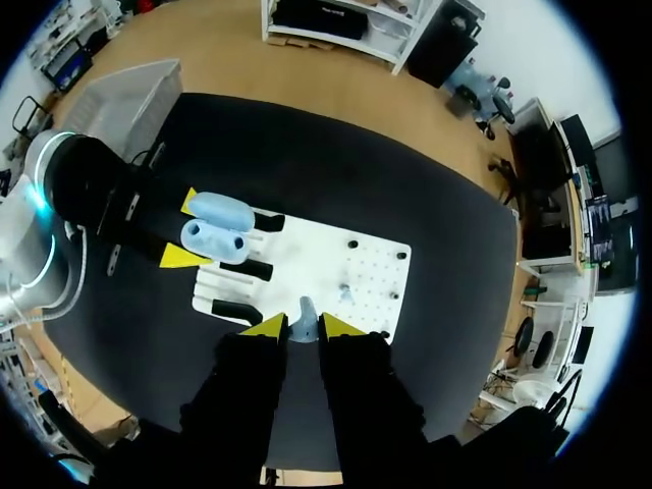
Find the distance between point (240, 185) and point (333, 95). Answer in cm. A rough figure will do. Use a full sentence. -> A string stretched from point (240, 185) to point (333, 95) would measure 128cm.
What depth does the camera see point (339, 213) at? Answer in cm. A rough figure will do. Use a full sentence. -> The depth of point (339, 213) is 31cm.
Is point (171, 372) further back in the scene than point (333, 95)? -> no
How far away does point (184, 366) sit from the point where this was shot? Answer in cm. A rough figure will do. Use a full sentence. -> The image puts point (184, 366) at a depth of 24cm.
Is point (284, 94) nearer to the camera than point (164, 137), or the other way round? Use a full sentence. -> Point (164, 137) and point (284, 94) differ in depth, and the closer of them is point (164, 137).
